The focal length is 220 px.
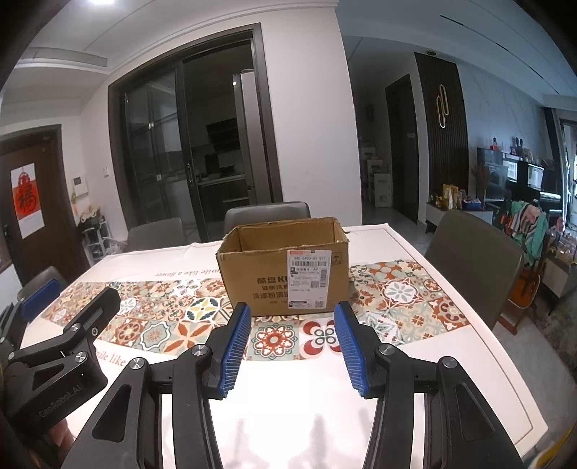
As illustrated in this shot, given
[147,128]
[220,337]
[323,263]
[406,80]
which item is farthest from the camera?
[406,80]

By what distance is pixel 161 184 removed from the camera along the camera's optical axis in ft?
5.576

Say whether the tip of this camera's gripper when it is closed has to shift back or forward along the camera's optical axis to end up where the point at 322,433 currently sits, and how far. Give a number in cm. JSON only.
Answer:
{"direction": "forward", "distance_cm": 7.7}

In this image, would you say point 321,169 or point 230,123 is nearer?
point 321,169

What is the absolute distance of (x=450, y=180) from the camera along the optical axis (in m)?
2.134

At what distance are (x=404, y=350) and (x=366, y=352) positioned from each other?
11.93 inches

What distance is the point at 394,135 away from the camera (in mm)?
2931

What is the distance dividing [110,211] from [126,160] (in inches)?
21.42

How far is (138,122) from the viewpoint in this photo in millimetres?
1441

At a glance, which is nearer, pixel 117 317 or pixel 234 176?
pixel 117 317

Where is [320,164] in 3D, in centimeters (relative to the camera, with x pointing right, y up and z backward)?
(20.2, 60.3, -150.5)

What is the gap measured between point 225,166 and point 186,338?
371.9cm

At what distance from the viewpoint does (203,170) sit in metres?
3.624

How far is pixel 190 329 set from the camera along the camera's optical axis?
41.5 cm

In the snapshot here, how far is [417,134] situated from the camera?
2.197 meters

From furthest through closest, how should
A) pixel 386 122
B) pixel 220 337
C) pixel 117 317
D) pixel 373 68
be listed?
pixel 386 122 > pixel 373 68 > pixel 117 317 > pixel 220 337

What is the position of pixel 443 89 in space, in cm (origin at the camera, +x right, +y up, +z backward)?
(175.8, 184.1, -160.9)

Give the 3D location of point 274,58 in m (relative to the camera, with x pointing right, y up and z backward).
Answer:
(-0.126, 1.369, -1.168)

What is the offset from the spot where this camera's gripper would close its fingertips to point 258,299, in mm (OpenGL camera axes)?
(-64, -61, -286)

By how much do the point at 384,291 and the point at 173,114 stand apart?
6.500 ft

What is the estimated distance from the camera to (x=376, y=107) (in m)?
3.168

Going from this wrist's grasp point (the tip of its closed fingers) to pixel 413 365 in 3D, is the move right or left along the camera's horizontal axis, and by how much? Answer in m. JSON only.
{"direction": "right", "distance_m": 0.046}

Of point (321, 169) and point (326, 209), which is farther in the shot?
point (326, 209)

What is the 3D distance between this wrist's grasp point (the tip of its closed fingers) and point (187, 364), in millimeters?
73

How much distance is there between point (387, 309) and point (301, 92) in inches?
59.39

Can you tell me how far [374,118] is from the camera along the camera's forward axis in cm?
332.1

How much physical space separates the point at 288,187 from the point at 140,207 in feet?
4.772
